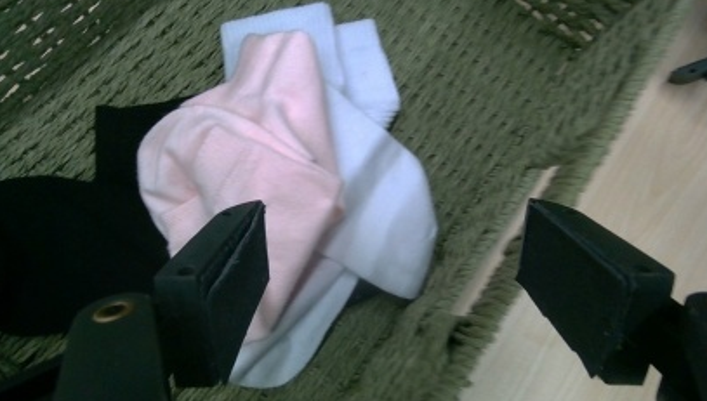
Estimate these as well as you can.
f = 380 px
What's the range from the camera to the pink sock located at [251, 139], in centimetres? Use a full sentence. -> The pink sock located at [251, 139] is at a depth of 16.8cm.
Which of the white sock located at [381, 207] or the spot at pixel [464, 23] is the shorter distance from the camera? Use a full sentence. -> Between the white sock located at [381, 207] and the spot at pixel [464, 23], the one more in the foreground is the white sock located at [381, 207].
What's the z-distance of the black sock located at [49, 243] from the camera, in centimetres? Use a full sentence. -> The camera is separated from the black sock located at [49, 243] by 19.3cm.
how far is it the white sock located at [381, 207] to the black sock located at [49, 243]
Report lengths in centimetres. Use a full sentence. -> The white sock located at [381, 207] and the black sock located at [49, 243] sit about 17.4cm from each other.
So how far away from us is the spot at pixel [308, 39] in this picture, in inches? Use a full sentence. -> From where the picture was taken, the spot at pixel [308, 39] is about 7.7in away.
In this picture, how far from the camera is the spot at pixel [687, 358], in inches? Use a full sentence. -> Relative to the camera, the spot at pixel [687, 358] sits at a depth of 2.4in.
